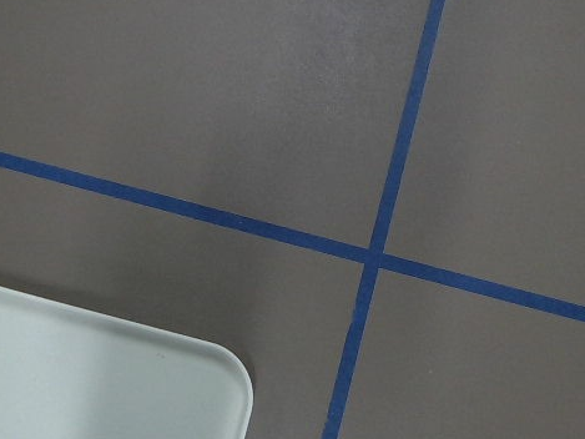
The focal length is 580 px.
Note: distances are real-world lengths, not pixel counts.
- Euclidean distance the point at column 20, row 395 to the point at column 464, row 245: 31.1 centimeters
- the point at column 151, row 382 depth value: 37.2 centimeters
- the point at column 180, row 191 z distance from camera: 39.1 centimeters
- the point at column 54, row 331 distance from the point at column 55, row 296: 2.3 centimeters
- Distance (the point at column 151, row 382, the point at column 352, row 326): 13.7 centimeters
- the point at column 464, row 245 distance from lens: 39.6 centimeters
- the point at column 20, row 395 depth estimate: 36.6 centimeters
- the point at column 352, row 326 depth (from camera): 38.5 centimeters
